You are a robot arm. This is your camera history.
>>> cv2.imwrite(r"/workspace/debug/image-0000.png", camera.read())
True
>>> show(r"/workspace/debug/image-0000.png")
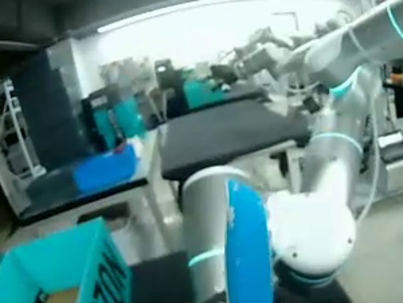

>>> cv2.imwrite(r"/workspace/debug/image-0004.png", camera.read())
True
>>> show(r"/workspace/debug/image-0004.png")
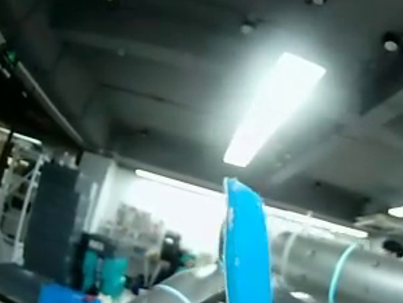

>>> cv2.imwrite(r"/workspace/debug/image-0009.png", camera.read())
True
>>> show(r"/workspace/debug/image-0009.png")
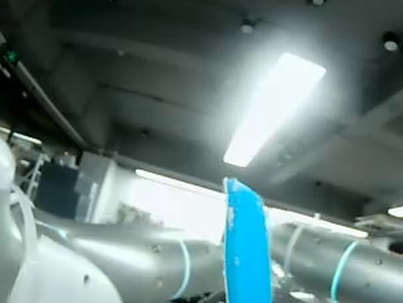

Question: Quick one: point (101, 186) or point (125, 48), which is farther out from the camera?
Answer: point (101, 186)

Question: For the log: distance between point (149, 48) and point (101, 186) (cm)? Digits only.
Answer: 317

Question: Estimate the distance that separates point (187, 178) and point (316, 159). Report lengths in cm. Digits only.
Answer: 238

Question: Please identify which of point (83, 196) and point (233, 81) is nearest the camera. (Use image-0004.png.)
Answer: point (83, 196)

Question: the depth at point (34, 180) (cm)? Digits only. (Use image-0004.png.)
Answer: 387

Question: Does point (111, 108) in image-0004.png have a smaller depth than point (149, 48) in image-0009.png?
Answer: no

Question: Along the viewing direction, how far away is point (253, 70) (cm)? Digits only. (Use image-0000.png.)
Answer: 131

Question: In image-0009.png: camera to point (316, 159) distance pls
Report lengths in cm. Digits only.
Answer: 335

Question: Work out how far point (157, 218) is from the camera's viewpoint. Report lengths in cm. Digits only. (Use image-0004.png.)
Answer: 522

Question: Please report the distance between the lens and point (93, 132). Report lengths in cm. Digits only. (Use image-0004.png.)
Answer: 471

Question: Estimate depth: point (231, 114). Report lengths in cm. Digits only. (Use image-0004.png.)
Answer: 361

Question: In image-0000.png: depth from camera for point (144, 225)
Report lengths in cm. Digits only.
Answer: 166

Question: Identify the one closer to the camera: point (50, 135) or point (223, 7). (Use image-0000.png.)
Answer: point (50, 135)

